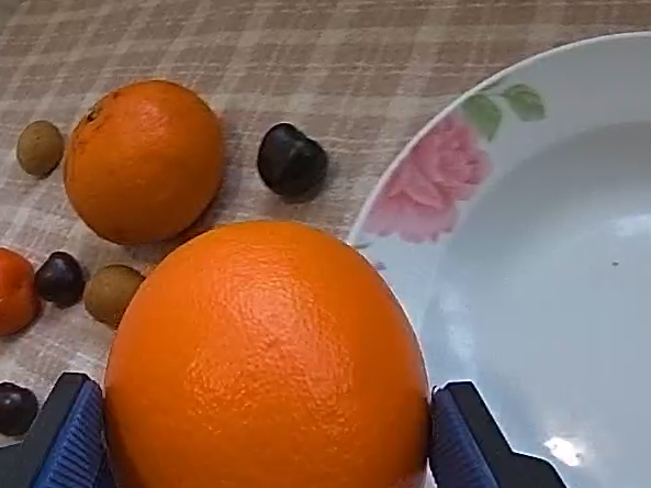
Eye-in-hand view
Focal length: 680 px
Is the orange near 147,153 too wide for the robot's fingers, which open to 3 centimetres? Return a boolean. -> true
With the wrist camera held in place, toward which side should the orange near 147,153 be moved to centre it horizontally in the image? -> right
